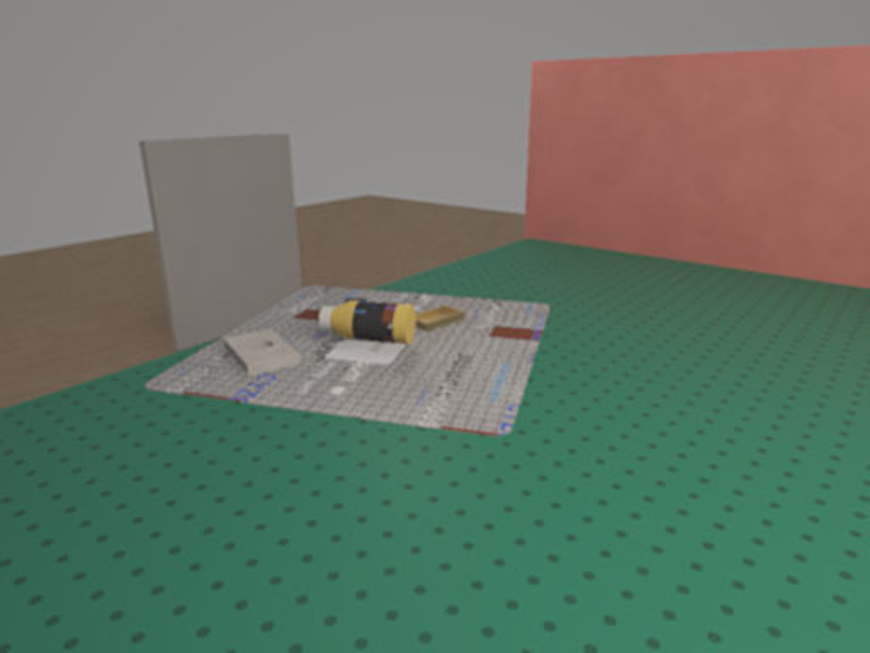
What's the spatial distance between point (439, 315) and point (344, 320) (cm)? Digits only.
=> 15.2
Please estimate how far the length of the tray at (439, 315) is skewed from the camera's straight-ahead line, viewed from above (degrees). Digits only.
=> 48
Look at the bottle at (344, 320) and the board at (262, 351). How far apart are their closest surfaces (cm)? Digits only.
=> 4.8
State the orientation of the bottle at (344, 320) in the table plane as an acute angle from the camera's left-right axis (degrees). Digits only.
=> 12
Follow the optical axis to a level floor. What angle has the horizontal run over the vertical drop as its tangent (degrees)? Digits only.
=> 70
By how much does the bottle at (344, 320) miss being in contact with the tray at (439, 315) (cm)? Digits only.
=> 2.1
